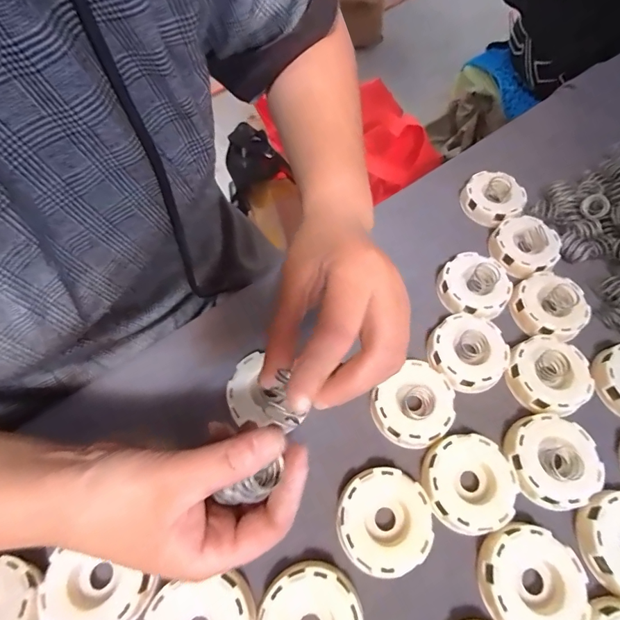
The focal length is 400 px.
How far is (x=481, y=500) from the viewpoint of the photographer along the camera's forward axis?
0.287 meters

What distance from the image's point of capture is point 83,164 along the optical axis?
20.4 cm

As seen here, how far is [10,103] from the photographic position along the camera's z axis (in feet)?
0.567

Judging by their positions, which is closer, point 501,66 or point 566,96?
point 566,96

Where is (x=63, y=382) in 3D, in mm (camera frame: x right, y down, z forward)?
(-211, 61, 365)

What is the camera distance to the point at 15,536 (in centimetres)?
19.3

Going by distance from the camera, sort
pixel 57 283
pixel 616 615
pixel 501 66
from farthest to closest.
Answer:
pixel 501 66
pixel 616 615
pixel 57 283

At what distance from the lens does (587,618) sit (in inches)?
9.78

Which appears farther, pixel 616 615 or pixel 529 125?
pixel 529 125

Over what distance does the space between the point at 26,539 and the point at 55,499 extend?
2.7 cm

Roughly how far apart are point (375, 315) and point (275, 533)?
0.378 ft

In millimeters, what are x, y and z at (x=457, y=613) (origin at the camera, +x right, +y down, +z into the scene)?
(100, 203, 270)

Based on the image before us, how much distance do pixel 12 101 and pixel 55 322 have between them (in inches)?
4.45

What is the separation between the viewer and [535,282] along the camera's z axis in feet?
1.186

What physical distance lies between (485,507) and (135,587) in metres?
0.238

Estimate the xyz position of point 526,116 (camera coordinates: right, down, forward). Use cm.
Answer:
(32.2, -28.6, 54.8)

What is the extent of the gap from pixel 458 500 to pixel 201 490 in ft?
0.630

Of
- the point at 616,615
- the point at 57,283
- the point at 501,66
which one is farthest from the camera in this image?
the point at 501,66

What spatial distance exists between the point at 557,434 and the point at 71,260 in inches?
13.95

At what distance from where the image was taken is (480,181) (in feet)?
1.376

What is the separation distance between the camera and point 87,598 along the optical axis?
0.272 meters

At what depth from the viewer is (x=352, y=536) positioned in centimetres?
27.4

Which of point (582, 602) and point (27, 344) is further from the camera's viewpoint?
point (582, 602)
